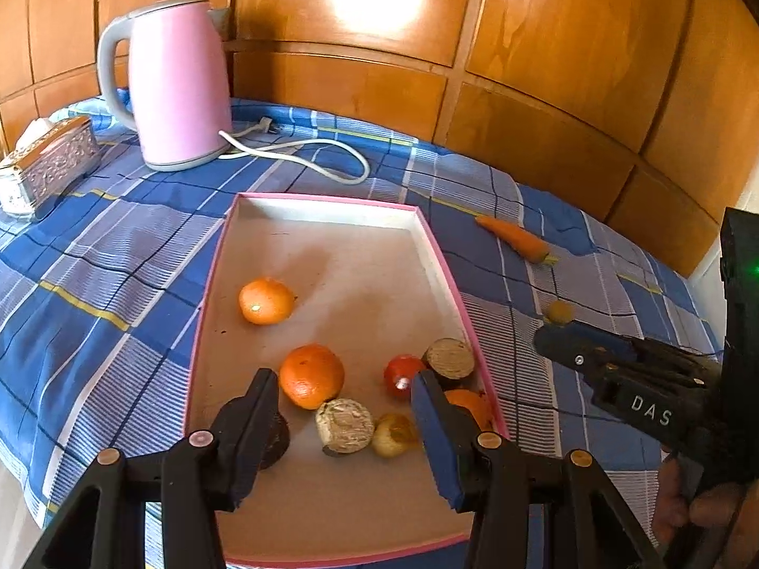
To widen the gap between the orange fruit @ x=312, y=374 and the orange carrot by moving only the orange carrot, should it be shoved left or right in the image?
right
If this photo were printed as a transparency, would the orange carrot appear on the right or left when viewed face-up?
right
